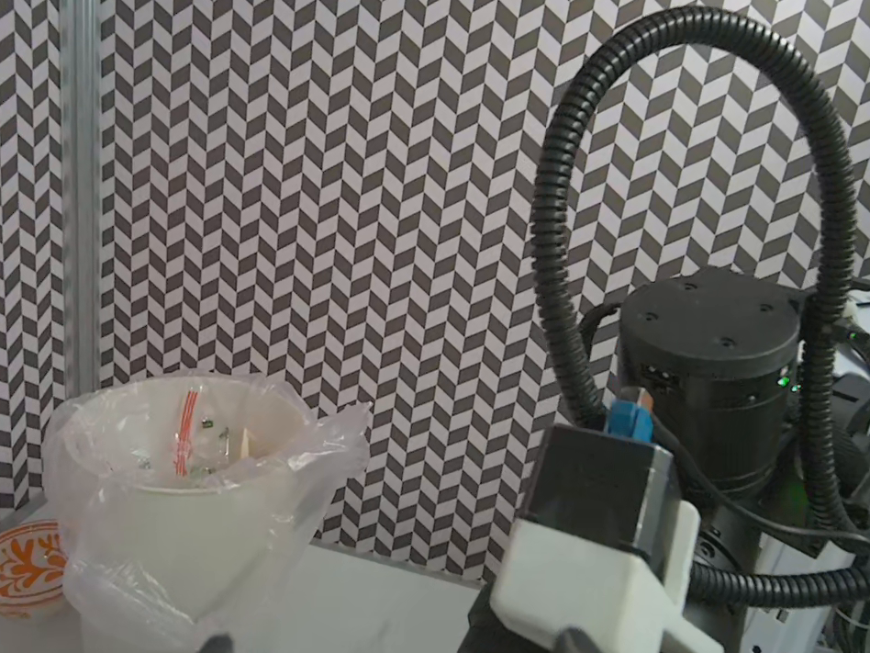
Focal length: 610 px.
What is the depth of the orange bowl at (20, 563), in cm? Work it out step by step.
True size ≈ 8.8 cm
Edges: (9, 530), (27, 618)
Apparent size = √((27 - 9)² + (618 - 530)²) = 90 px
Depth = focal length × true size / apparent size = 610 × 8.8 / 90 = 59.6 cm
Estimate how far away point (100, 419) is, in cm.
50.2
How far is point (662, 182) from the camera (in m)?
0.64
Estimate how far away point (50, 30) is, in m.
0.67
